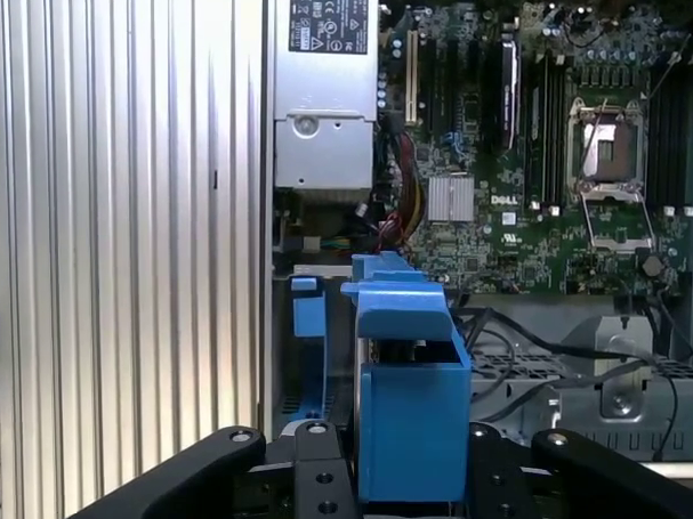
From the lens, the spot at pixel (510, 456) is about 9.9cm away.
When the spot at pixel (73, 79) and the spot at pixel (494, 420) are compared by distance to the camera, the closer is the spot at pixel (494, 420).
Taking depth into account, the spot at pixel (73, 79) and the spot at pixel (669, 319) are 63.7cm apart.
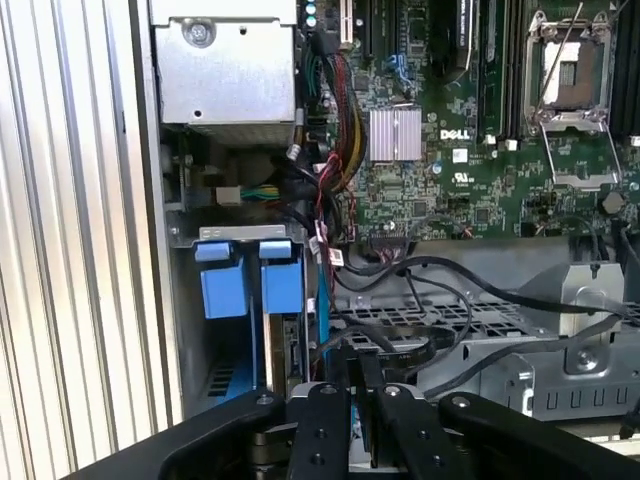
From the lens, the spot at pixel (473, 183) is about 35.3cm away.
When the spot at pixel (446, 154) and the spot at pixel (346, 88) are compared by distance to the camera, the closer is the spot at pixel (346, 88).
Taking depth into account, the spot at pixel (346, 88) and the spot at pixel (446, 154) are 12.9cm apart.
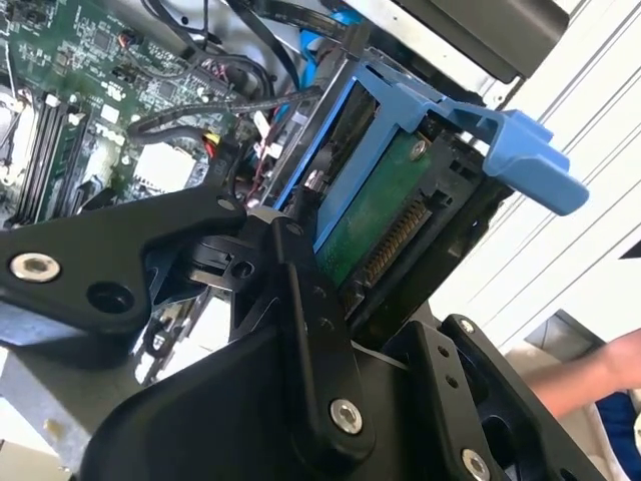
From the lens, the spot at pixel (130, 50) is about 32.2cm away.
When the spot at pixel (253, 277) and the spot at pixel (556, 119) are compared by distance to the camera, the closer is the spot at pixel (253, 277).
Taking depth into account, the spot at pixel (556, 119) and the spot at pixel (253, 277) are 34.7cm apart.
